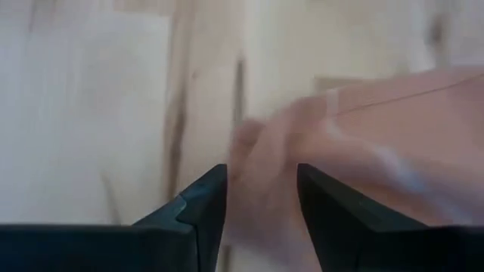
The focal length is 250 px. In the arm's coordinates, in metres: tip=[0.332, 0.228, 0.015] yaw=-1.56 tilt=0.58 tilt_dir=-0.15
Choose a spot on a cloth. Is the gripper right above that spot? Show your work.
Cloth: at (341, 143)
Where the gripper would land: (256, 179)
Offset right in the picture ≈ 0.048 m
Offset up in the picture ≈ 0.020 m
Picture right, in the arm's axes = (cos(yaw), sin(yaw)) = (cos(-1.56), sin(-1.56)) = (0.011, -1.000)
Picture up, in the arm's axes = (-sin(yaw), cos(yaw)) = (1.000, 0.011)
Move = offset right × picture right + offset up × picture up = 0.048 × (0.011, -1.000) + 0.020 × (1.000, 0.011) = (0.021, -0.048) m
Target = tip + move = (0.332, 0.228) + (0.021, -0.048) = (0.353, 0.180) m
Distance to move = √(0.021² + (-0.048)²) = 0.052 m
Lined up (within 0.02 m)? 0.052 ≥ 0.02, so no
